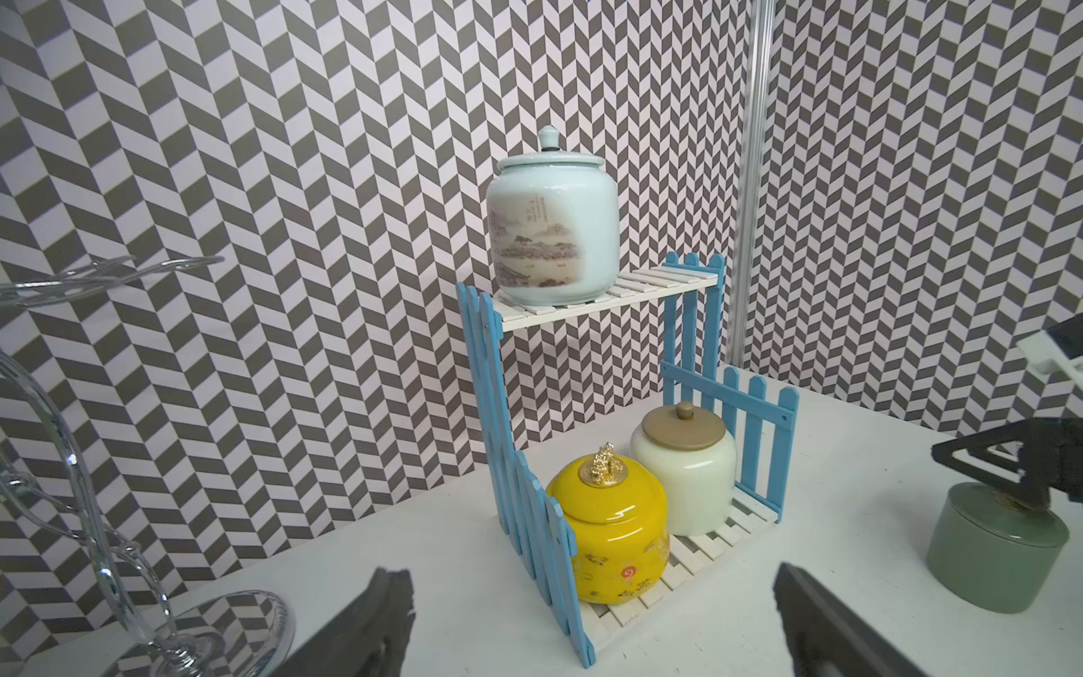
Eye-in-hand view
Q1. Any idea how wide the pale blue canister located at 549,228 is? In centimetres, please. Just the number.
A1. 11.9

Q2. I'd like the distance from the camera to the sage green canister located at 997,552. In centimetres, please. Just the number.
A2. 34.0

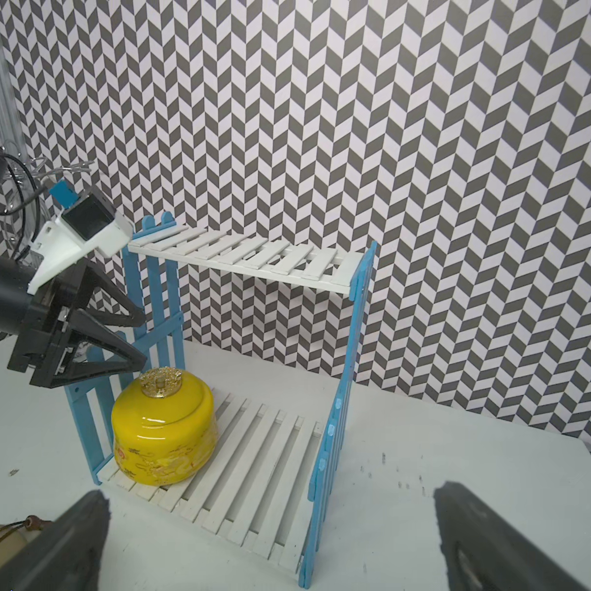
Q3. Any idea how wide the yellow canister is? In centimetres, please. Just the number.
A3. 12.5

Q4. I'd like the distance from the camera to the yellow canister. In centimetres, please. Just the number.
A4. 38.2

